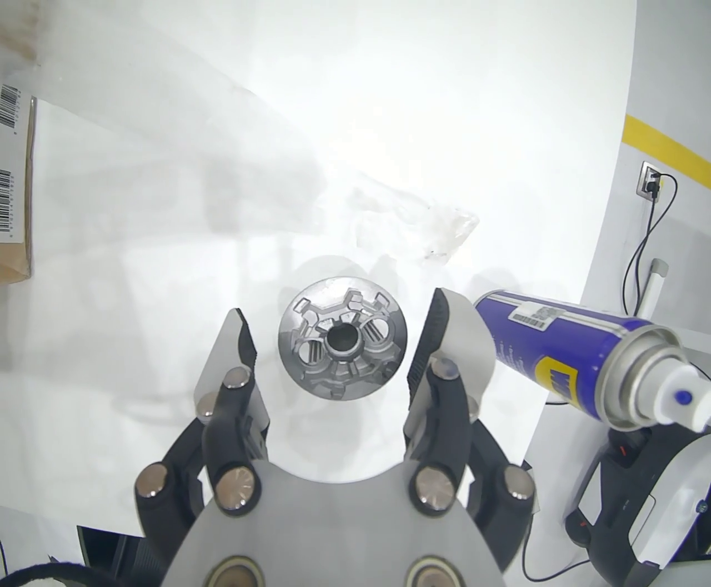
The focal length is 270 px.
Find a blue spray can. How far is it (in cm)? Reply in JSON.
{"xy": [555, 349], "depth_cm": 11.6}
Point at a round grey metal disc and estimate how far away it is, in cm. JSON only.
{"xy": [343, 347], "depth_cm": 11.4}
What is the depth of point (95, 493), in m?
0.18
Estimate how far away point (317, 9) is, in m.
0.14
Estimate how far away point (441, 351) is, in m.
0.09
